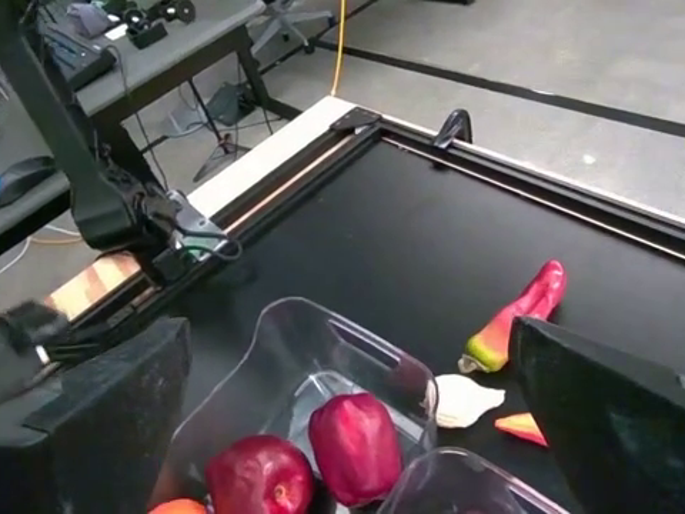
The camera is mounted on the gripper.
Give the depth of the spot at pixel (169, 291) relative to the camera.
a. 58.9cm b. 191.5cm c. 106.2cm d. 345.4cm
a
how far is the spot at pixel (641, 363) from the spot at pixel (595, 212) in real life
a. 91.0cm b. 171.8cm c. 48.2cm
c
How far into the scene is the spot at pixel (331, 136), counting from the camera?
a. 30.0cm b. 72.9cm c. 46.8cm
b
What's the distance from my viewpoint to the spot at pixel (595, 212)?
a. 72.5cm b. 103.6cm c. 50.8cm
c
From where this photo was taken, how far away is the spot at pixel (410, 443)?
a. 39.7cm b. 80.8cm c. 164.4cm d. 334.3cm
a
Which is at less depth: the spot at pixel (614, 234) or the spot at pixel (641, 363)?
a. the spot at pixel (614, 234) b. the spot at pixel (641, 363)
b
